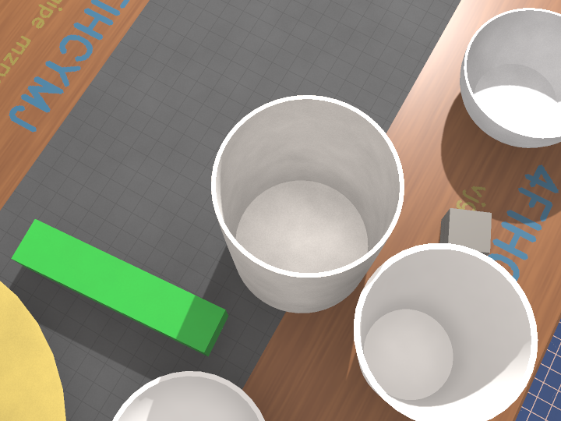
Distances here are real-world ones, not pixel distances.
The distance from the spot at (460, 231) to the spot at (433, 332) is 7 centimetres.
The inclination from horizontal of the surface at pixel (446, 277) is 83 deg.
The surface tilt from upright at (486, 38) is 14 deg.
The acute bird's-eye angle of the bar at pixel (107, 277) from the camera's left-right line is 25 deg.
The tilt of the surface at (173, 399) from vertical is 55 deg.
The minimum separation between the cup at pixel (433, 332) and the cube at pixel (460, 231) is 3 centimetres.
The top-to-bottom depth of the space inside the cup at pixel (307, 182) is 12 centimetres.
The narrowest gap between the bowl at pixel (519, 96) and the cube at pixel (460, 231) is 5 centimetres.
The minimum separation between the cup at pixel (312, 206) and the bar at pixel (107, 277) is 2 centimetres.
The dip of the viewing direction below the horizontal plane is 73 deg.
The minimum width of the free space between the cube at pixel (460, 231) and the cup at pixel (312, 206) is 4 centimetres.
